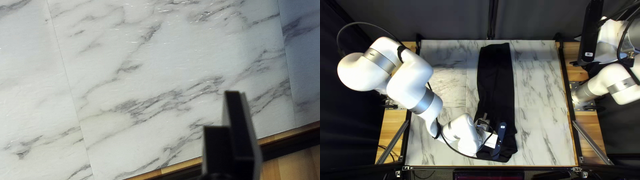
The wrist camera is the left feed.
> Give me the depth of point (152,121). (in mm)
roughly 589 millimetres
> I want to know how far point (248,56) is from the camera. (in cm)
roughly 60.8 centimetres
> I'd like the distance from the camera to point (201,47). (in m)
roughly 0.590 metres
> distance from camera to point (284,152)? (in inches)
roughly 24.9 inches
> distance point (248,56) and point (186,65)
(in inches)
roughly 3.6 inches
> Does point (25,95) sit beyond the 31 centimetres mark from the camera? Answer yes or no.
yes
